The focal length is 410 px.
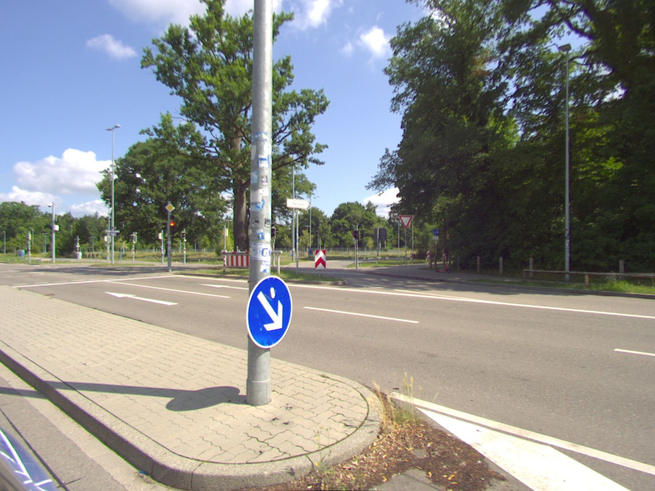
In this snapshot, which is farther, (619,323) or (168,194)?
(168,194)

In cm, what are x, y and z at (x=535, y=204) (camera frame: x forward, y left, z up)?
(2194, -1128, 215)

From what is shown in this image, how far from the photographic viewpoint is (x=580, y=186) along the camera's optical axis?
18.9 meters

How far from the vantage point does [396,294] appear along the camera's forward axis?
12.4m

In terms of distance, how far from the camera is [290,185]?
49183 mm

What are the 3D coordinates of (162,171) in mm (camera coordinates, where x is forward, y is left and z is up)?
(65716, 26366, 11544)

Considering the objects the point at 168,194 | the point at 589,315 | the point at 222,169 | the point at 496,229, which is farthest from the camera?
the point at 168,194

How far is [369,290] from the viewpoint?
13.7m

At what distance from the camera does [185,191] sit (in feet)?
214

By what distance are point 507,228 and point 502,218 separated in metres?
1.84

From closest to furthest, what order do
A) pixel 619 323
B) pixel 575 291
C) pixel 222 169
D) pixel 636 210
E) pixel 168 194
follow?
pixel 619 323 < pixel 575 291 < pixel 636 210 < pixel 222 169 < pixel 168 194

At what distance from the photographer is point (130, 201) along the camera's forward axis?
6411cm

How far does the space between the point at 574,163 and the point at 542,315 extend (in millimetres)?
14691

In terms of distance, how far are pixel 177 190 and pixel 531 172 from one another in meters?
57.9

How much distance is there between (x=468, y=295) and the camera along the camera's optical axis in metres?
12.4

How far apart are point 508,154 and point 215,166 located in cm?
1738

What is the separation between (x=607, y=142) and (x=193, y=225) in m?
60.8

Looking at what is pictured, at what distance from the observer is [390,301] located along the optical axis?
11.0 metres

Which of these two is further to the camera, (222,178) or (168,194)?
(168,194)

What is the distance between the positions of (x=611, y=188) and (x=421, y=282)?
9.12m

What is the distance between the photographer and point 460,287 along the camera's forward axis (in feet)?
52.2

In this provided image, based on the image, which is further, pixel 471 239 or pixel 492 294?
pixel 471 239

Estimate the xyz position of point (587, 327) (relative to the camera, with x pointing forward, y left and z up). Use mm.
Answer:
(7039, -4517, -1384)
